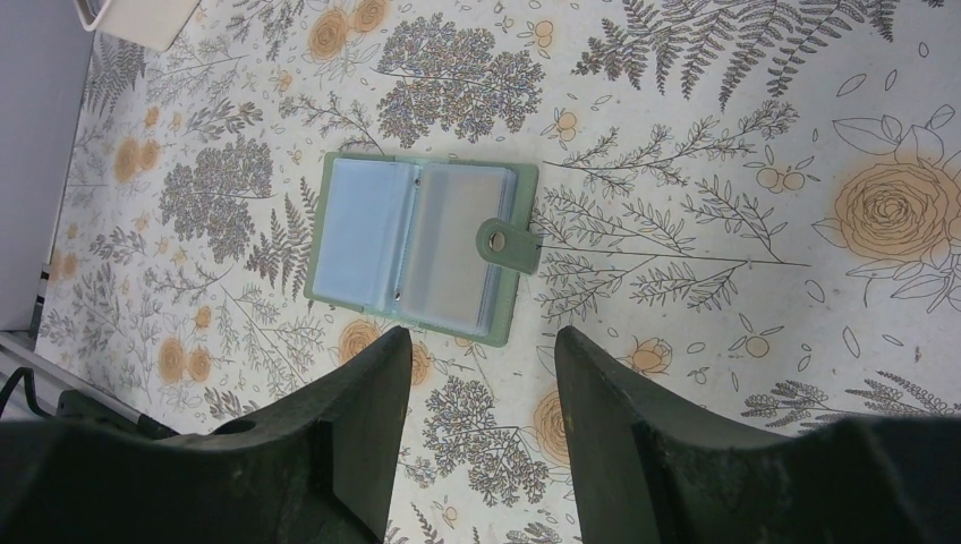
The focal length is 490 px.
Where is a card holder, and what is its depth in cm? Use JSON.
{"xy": [425, 244], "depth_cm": 29.4}
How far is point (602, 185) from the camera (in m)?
0.258
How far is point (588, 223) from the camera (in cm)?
25.9
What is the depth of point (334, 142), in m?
0.353
